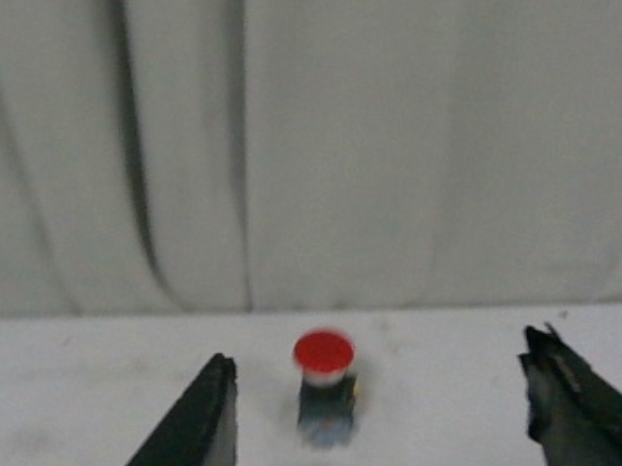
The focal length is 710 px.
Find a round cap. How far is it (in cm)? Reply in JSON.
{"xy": [324, 353], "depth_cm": 43.1}
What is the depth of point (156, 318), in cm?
57.4
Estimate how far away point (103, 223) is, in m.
0.493
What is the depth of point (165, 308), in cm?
56.7
